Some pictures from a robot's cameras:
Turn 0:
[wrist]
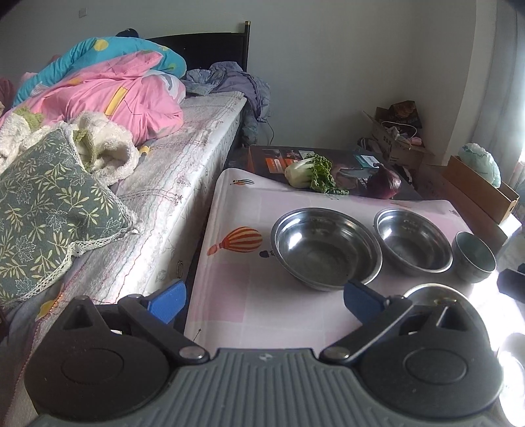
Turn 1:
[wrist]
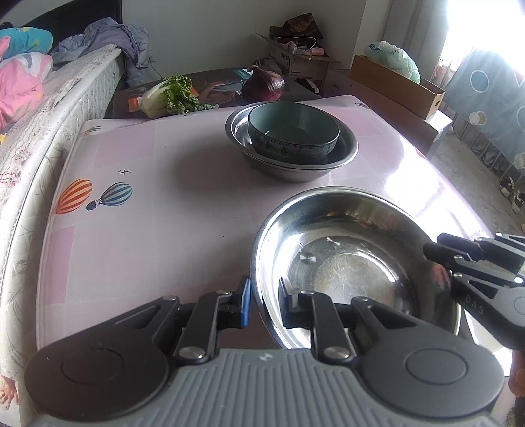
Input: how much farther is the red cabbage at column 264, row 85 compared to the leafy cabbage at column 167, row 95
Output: 6.5 cm.
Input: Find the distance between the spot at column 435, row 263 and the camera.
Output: 18.0 cm.
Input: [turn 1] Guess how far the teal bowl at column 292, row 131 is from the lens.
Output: 31.9 cm.
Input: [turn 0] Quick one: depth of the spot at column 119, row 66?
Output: 51.0 cm.
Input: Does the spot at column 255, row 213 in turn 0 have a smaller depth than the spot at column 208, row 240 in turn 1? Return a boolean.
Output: False
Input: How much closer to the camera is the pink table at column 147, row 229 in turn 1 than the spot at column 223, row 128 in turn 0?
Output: 56.9 cm.
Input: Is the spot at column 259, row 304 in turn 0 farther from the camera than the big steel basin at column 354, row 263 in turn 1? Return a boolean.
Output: True
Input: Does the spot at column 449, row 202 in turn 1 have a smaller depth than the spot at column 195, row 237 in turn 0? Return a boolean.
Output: True
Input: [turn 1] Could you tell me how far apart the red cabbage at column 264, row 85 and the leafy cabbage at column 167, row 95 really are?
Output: 20.9 cm.
